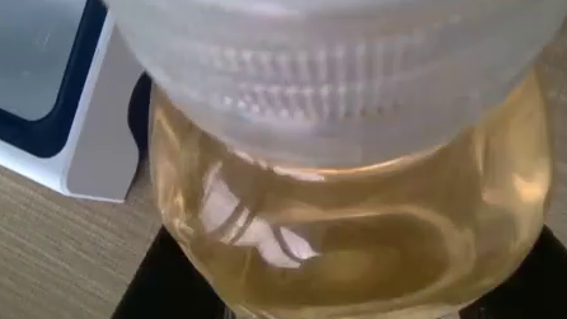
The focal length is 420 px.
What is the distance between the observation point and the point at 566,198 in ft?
0.568

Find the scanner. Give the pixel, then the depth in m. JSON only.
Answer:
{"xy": [6, 36], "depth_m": 0.166}

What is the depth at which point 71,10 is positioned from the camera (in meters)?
0.159

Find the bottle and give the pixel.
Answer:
(351, 214)

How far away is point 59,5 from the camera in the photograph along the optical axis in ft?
0.526

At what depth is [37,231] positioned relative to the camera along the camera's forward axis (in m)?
0.222

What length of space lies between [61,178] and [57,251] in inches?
3.23

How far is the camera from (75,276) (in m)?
0.216

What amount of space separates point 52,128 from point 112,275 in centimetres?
8.9

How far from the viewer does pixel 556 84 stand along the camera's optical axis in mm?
178

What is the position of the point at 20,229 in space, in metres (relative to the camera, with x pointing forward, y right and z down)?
(0.225, -0.140, 0.037)

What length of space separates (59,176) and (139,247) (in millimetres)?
67

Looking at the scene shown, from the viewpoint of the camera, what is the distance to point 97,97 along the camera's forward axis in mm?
150

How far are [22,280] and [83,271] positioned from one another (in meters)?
0.036

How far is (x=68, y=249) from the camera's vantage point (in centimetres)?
21.8

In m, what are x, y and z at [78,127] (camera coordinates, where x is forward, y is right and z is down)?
(0.151, -0.074, -0.012)
